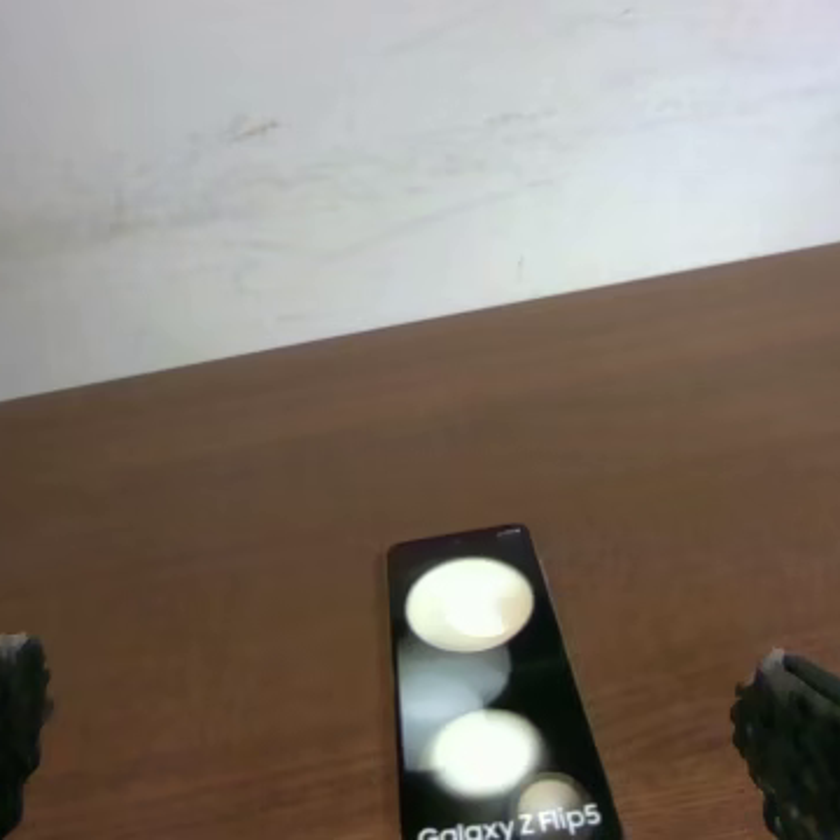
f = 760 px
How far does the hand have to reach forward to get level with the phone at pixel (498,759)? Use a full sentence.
The fingertips would draw even with the phone at pixel (498,759) after a forward move of 117 mm.
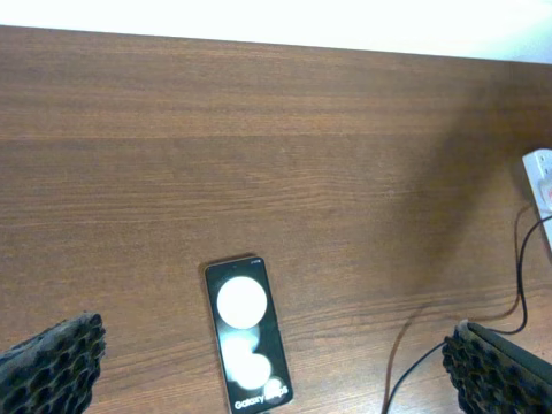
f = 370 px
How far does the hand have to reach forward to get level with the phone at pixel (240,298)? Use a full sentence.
The fingertips would draw even with the phone at pixel (240,298) after a forward move of 265 mm.
